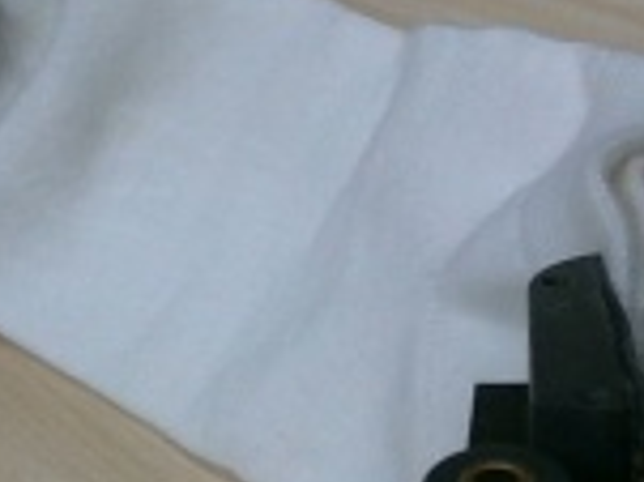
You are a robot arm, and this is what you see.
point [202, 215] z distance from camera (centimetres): 18
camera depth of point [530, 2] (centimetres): 18
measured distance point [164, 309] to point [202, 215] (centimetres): 2
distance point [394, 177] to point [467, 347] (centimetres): 4
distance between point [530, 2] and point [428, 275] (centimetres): 7
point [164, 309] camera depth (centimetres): 17
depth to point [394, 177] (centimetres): 16
